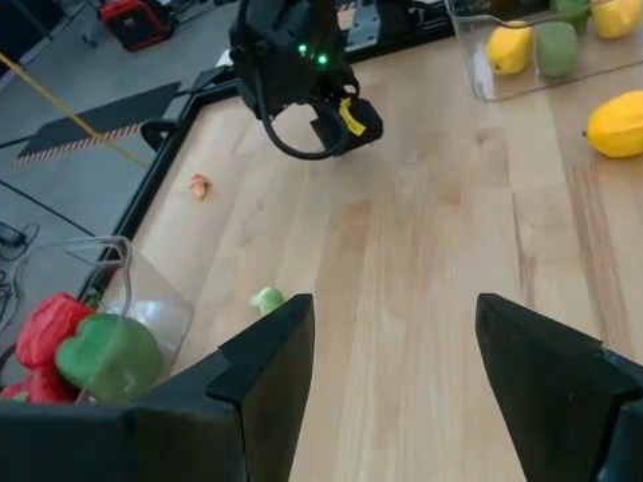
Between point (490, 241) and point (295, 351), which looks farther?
point (490, 241)

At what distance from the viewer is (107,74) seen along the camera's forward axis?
3994 millimetres

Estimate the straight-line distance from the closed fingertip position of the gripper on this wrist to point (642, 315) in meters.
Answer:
0.274

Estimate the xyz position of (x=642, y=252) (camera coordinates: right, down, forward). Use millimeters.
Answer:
(245, 9, 311)

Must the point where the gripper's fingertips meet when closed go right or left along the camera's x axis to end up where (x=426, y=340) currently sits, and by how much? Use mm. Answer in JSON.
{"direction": "right", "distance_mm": 66}

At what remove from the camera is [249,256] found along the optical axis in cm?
49.6

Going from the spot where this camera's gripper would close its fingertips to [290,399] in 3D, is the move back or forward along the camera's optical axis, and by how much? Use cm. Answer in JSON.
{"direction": "back", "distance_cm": 2.5}

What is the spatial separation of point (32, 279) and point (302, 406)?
9.006 ft

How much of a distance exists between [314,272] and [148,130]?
1.555 feet

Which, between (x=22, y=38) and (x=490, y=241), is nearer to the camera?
(x=490, y=241)

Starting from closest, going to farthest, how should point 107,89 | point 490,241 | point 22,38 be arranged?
point 490,241 → point 107,89 → point 22,38

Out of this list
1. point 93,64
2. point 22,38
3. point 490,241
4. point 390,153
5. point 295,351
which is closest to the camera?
point 295,351

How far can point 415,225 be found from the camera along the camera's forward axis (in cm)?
42.1

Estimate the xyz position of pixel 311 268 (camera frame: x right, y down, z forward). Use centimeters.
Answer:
(-0.9, 2.8, 44.6)

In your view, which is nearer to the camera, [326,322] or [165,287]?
[326,322]

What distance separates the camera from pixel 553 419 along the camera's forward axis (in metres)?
0.070

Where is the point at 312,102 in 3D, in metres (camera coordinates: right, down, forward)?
(-0.008, -0.139, 0.439)

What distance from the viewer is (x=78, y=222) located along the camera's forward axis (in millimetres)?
2558

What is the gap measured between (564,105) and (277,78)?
0.982 ft

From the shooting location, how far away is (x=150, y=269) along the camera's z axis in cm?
44.2

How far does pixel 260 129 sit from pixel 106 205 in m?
2.209

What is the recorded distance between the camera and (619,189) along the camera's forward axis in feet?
1.151

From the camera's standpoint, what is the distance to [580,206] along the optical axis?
356 mm

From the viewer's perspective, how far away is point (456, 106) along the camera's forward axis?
50.6cm

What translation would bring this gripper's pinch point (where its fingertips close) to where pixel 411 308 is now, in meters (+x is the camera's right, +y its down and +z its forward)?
(0.059, 0.038, 0.260)

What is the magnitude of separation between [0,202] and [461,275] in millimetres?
3654

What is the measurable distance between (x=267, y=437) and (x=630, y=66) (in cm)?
53.8
